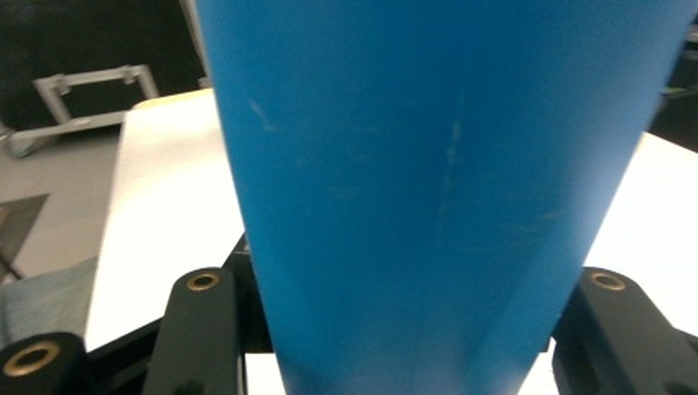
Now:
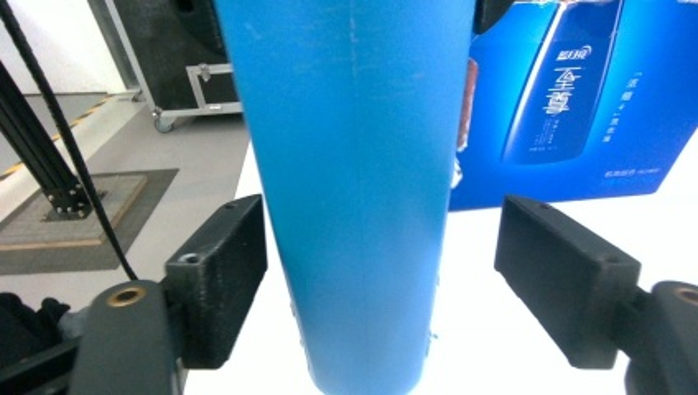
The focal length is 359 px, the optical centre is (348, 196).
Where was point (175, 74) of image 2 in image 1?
[20, 90]
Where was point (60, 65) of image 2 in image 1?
out of view
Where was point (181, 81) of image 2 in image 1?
[30, 97]
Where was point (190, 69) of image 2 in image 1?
[38, 83]
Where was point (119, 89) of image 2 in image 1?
out of view
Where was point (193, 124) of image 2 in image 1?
[57, 143]
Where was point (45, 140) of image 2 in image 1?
out of view
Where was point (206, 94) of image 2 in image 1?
[69, 109]
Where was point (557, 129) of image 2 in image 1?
hidden
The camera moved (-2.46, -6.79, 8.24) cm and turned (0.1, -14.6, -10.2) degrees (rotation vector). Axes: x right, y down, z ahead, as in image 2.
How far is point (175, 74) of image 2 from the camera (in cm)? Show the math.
Match in image 1: (20, 90)
Lens distortion: small
With the camera's turn undone = (20, 90) rotated by (-0.1, 14.6, 10.2) degrees = (177, 68)
Shift in y = 68 − 74 = -6 px, too small to triangulate
Depth ≈ 195.3 cm
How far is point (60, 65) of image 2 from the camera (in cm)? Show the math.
Match in image 1: out of view, so can't triangulate
Depth ≈ 244.1 cm
